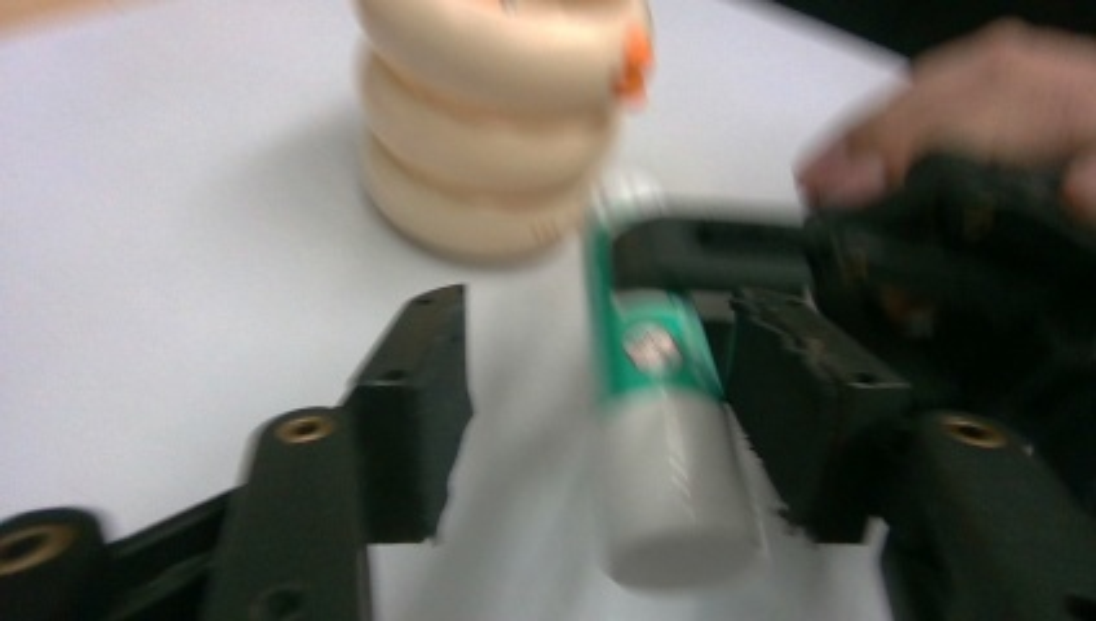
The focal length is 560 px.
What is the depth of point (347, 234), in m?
0.228
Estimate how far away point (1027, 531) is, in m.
0.052
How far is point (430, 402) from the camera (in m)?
0.080
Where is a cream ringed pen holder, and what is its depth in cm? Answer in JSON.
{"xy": [500, 84], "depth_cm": 17.0}
